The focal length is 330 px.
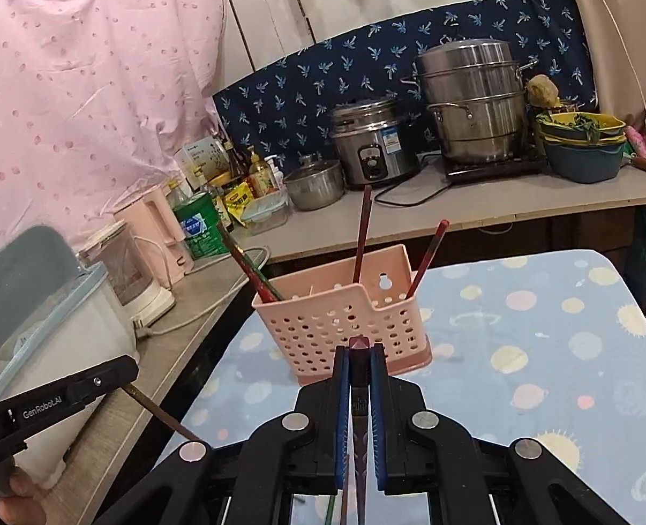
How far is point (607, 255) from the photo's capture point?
0.65 metres

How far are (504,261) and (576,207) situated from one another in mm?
231

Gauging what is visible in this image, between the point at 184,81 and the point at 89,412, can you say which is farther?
the point at 184,81

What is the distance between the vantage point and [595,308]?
1.098 ft

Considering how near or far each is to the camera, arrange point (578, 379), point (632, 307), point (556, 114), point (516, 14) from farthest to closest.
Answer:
1. point (516, 14)
2. point (556, 114)
3. point (632, 307)
4. point (578, 379)

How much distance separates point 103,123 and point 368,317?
922 millimetres

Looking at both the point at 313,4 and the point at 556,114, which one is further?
the point at 313,4

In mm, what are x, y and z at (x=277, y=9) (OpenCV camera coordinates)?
(-218, -1024, 1055)

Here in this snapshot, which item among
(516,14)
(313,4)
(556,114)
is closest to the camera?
(556,114)

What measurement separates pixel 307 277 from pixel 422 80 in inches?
26.22

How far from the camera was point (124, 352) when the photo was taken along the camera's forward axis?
484mm

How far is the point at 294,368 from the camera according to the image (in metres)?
0.43

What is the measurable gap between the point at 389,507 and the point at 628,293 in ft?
1.41

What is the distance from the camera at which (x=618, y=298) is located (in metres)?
0.33

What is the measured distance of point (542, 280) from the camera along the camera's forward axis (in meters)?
0.43

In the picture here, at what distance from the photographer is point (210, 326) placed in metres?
0.58

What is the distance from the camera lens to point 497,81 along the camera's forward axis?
63.1 centimetres

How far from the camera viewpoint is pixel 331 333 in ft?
1.24

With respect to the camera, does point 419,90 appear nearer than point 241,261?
No

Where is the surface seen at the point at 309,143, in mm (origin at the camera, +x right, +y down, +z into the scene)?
(-59, -471, 1266)

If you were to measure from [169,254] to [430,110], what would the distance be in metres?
0.78

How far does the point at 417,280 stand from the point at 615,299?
310mm

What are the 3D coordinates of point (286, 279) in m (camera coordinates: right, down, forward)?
(-0.047, 0.022, 0.428)
